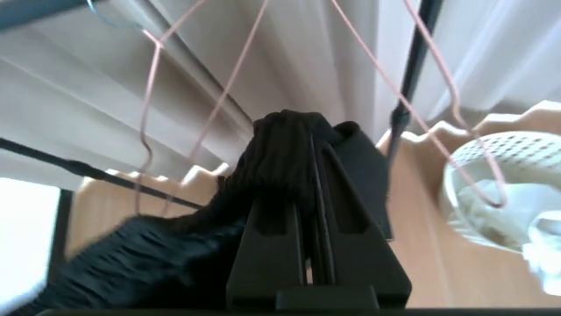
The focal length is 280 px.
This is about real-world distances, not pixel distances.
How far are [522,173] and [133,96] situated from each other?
4.344 feet

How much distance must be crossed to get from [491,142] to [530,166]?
19.3 cm

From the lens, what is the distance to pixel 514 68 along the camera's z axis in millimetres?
834

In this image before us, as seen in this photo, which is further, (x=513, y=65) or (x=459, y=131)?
(x=459, y=131)

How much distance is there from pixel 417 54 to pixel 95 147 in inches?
44.50

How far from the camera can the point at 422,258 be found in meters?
1.144

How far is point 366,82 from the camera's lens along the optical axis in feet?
2.720

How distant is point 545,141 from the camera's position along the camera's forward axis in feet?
2.963

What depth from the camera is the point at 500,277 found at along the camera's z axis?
1056 mm

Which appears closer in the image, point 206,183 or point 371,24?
point 371,24

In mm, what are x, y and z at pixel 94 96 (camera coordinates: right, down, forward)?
(-501, -167, 765)

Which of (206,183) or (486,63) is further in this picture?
(206,183)

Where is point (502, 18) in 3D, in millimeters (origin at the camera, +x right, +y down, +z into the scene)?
(516, -322, 656)

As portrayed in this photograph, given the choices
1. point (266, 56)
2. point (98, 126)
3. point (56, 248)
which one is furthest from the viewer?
point (56, 248)

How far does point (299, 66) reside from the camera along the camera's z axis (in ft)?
2.434

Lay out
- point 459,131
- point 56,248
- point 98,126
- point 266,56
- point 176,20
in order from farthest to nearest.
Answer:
1. point 56,248
2. point 459,131
3. point 98,126
4. point 266,56
5. point 176,20

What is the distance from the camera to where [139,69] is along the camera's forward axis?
2.231ft

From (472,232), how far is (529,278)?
1.381 feet

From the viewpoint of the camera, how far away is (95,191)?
5.696ft

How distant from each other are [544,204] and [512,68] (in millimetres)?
420

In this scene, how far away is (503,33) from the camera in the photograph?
0.703 metres

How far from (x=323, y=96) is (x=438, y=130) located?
681 millimetres

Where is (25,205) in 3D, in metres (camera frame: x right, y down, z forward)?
(-1.288, 0.243, 1.428)
